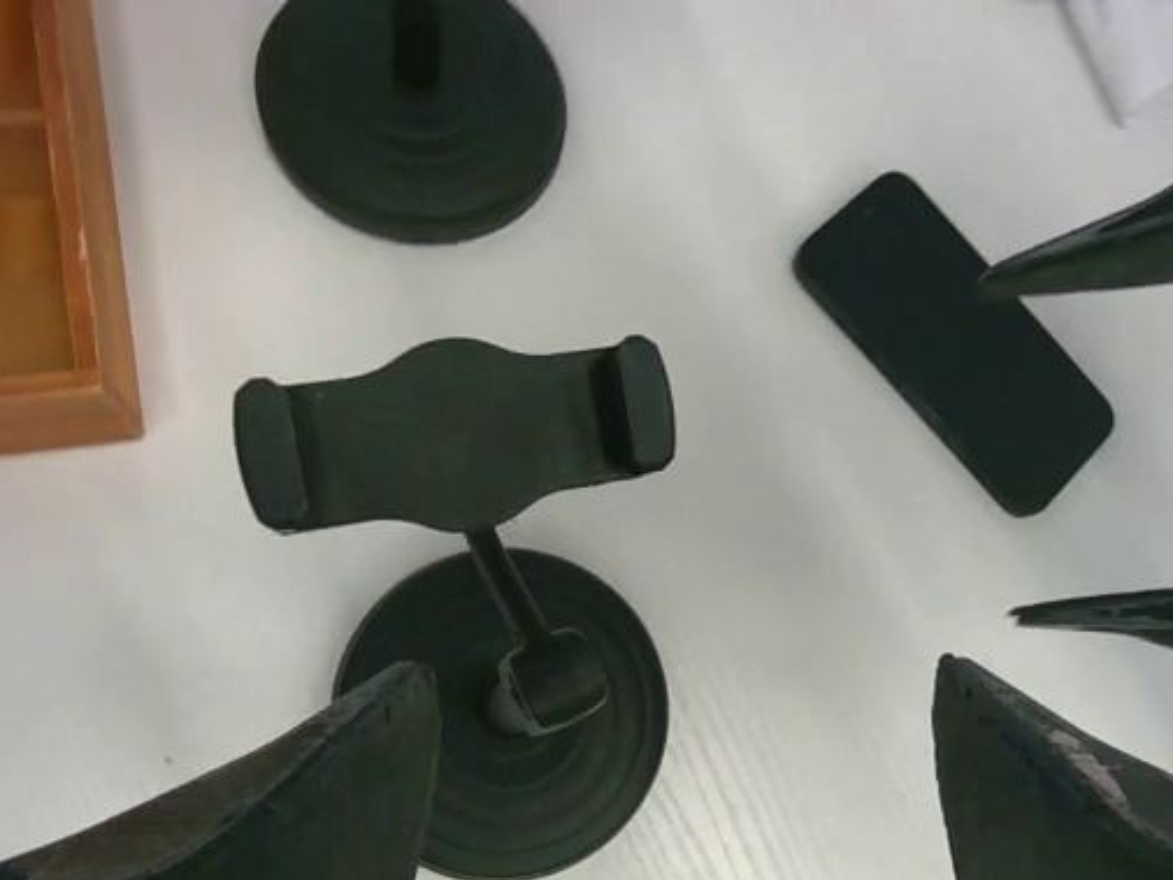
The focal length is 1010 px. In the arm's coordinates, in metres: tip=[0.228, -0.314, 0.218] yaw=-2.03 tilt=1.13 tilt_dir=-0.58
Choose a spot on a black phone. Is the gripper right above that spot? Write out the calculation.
Black phone: at (953, 340)
Going straight down, the gripper lands at: (542, 746)
Error right in the image ≈ 0.164 m
Error up in the image ≈ 0.166 m
Image right, in the arm's axes = (cos(yaw), sin(yaw)) = (cos(-2.03), sin(-2.03)) = (-0.443, -0.896)
Image up, in the arm's axes = (-sin(yaw), cos(yaw)) = (0.896, -0.443)
Move = error right * image right + error up * image up = 0.164 * (-0.443, -0.896) + 0.166 * (0.896, -0.443) = (0.076, -0.220) m
Goal = tip + move = (0.228, -0.314) + (0.076, -0.220) = (0.304, -0.534) m
Distance to move = sqrt(0.076^2 + (-0.220)^2) = 0.233 m
Lined up (within 0.02 m)? 0.233 >= 0.02, so no
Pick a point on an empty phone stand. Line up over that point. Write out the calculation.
Empty phone stand: at (451, 433)
Going straight down, the gripper lands at: (542, 746)
Error right in the image ≈ -0.035 m
Error up in the image ≈ 0.050 m
Image right, in the arm's axes = (cos(yaw), sin(yaw)) = (cos(-2.03), sin(-2.03)) = (-0.443, -0.896)
Image up, in the arm's axes = (-sin(yaw), cos(yaw)) = (0.896, -0.443)
Move = error right * image right + error up * image up = -0.035 * (-0.443, -0.896) + 0.050 * (0.896, -0.443) = (0.060, 0.009) m
Goal = tip + move = (0.228, -0.314) + (0.060, 0.009) = (0.288, -0.305) m
Distance to move = sqrt(0.060^2 + 0.009^2) = 0.061 m
Lined up before moving (within 0.02 m)? 0.061 >= 0.02, so no
